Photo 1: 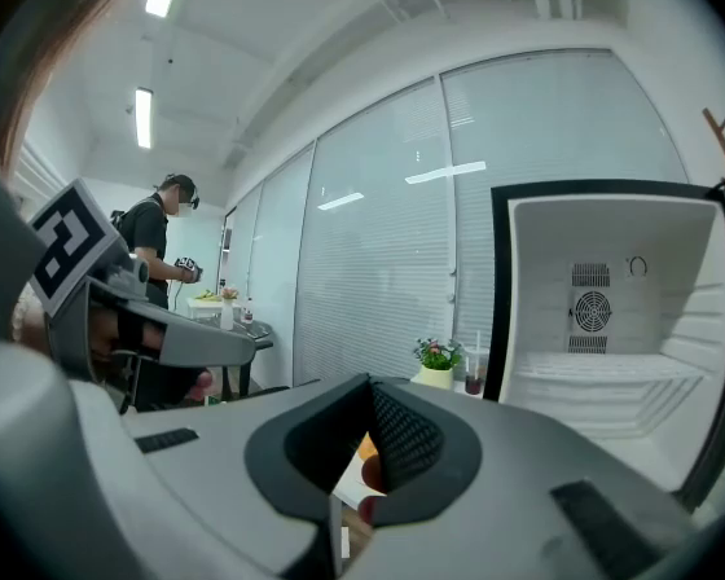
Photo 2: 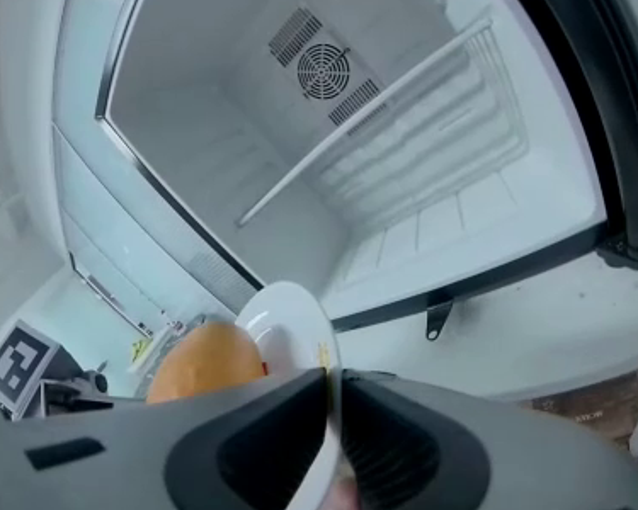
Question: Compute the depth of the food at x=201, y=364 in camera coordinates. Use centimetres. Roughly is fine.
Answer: approx. 12 centimetres

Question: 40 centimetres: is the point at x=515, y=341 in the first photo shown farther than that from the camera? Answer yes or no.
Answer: no

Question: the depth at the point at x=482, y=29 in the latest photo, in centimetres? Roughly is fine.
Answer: approx. 13 centimetres

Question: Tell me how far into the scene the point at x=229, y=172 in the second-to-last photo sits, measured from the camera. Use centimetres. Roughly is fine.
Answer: approx. 336 centimetres

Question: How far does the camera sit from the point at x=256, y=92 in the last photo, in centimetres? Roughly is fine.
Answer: approx. 38 centimetres

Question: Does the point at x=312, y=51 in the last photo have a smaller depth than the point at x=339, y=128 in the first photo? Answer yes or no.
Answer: yes

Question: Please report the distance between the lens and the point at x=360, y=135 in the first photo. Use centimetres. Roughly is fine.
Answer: approx. 109 centimetres

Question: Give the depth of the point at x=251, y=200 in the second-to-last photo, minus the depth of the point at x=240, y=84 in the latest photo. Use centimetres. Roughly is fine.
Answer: 197 centimetres

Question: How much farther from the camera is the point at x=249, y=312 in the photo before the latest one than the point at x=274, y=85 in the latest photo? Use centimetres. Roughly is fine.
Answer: 129 centimetres

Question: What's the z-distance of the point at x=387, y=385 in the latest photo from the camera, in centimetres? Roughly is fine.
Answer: approx. 9 centimetres

